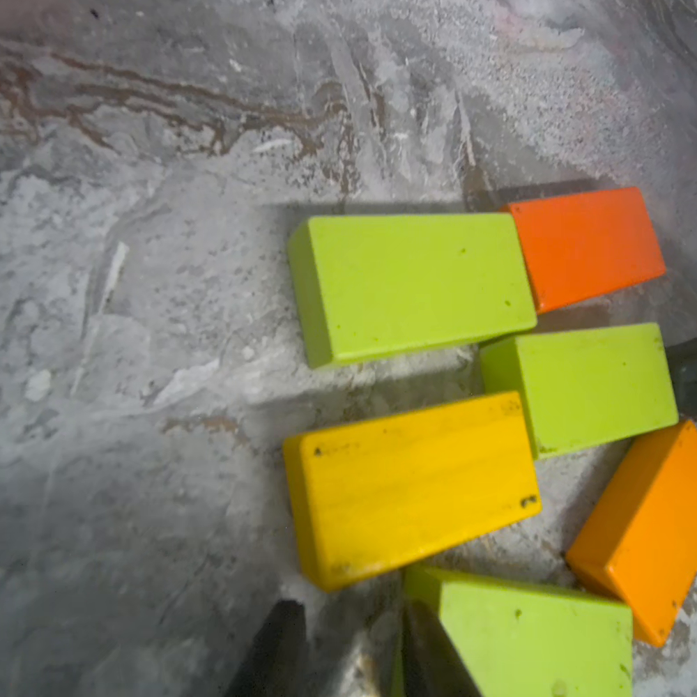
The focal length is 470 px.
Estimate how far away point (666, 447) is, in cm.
13.4
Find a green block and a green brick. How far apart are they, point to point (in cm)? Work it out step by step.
Green block: pixel (402, 284), depth ≈ 10.6 cm
Green brick: pixel (541, 641), depth ≈ 10.2 cm
Offset in the image plane ≈ 7.9 cm
Depth offset = 10.6 - 10.2 = 0.4 cm
Straight-line distance = sqrt(offset in the image plane^2 + depth offset^2) = sqrt(7.9^2 + 0.4^2) = 7.9 cm
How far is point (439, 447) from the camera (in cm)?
10.2
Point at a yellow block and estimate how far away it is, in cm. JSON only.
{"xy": [402, 484], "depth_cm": 9.6}
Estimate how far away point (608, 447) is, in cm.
14.0
